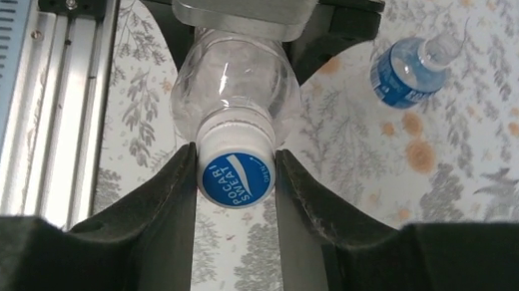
**Question:** Let's figure out how wide the blue-label bottle is. (in centimetres)
**Answer:** 6.2cm

**Question:** Before I go further, how long is the blue-label bottle? (in centimetres)
**Answer:** 9.3cm

**Question:** closest to cam between the blue-label bottle and the bottle cap?
**Answer:** the bottle cap

